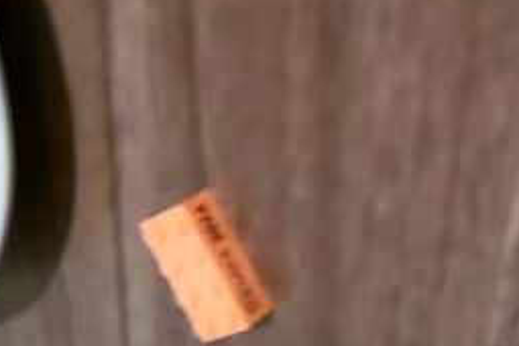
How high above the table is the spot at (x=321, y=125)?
approximately 0.00 metres

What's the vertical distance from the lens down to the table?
approximately 0.12 metres

